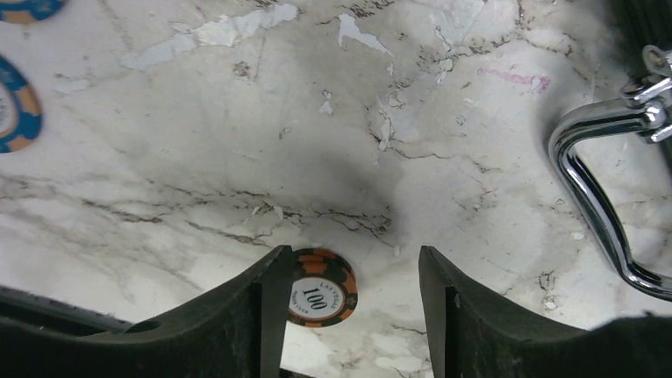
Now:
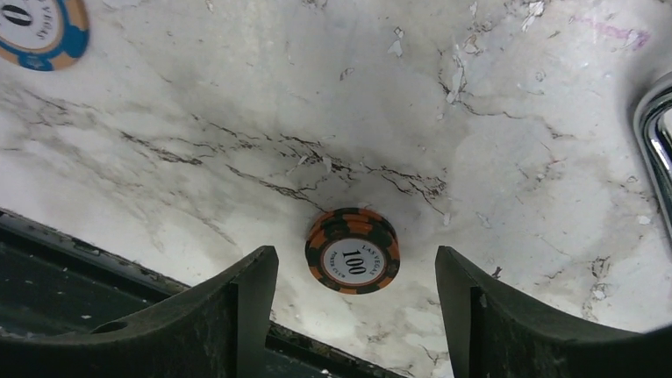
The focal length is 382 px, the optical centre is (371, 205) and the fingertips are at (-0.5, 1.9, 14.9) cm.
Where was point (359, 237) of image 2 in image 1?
[315, 275]
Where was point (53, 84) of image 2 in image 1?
[13, 163]
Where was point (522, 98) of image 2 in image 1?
[447, 141]
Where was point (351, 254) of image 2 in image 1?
[311, 292]
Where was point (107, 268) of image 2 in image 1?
[83, 322]
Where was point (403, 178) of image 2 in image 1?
[350, 218]
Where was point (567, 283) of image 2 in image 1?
[519, 298]
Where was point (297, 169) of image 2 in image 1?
[252, 219]
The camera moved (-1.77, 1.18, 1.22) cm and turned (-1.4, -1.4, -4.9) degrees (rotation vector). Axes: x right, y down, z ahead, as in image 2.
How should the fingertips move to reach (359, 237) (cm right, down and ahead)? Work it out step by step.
Same point in image 1: (315, 275)
Lens distortion: small
Without the rotation = (315, 275) rotated by (1.4, 1.4, 4.9) degrees = (319, 261)
Disparity in x = 319 - 359 = -40 px
Pixels from centre = 319 - 371 = -52 px
Depth = (focal length * move right - pixels from centre * move ahead) / disparity = (382 * (-1.77) - (-52) * 1.22) / (-40) = (-676.14 - (-63.44)) / (-40) = -612.7 / (-40) = 15.3 cm
Right of the camera = (x - centre x) * depth / focal length = (359 - 371) * 15.3 / 382 = -0.5 cm
Down from the camera = (y - centre y) * depth / focal length = (237 - 205) * 15.3 / 382 = 1.3 cm
From the fingertips = (right, down, depth) - fingertips = (-0.5, 1.3, 15.3) - (-0.5, 1.9, 14.9) = (0.0, -0.6, 0.4) cm
Between the fingers? maybe
